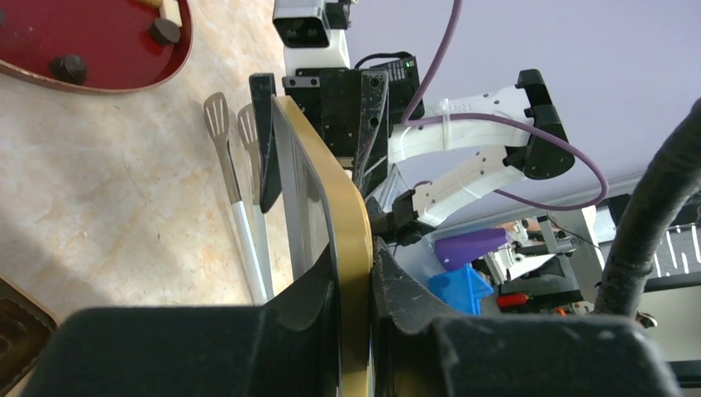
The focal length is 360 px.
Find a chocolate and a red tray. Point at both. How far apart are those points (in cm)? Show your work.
Chocolate: pixel (164, 29), depth ≈ 43.0 cm
Red tray: pixel (96, 29), depth ≈ 37.7 cm
Gap across the image ≈ 5.1 cm
Depth gap = 43.0 − 37.7 = 5.3 cm
Straight-line distance = √(gap across the image² + depth gap²) = √(5.1² + 5.3²) = 7.4 cm
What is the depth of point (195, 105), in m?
0.47
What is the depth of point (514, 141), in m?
0.44
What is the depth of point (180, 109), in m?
0.44
